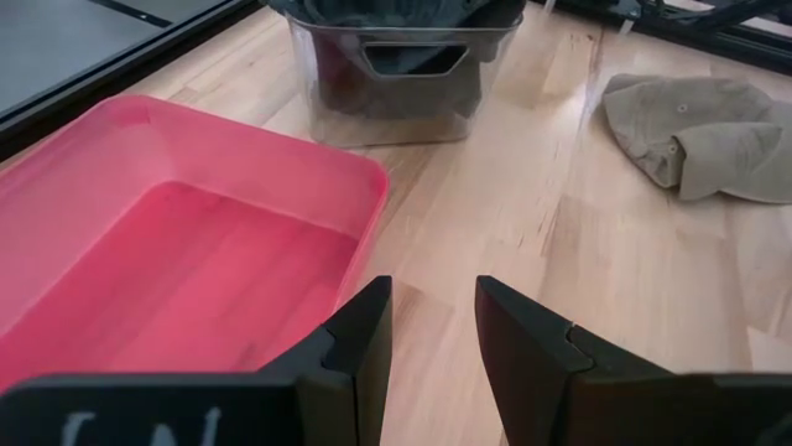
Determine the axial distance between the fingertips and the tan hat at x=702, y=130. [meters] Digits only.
0.258
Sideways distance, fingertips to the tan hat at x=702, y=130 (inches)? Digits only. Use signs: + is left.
-10.0
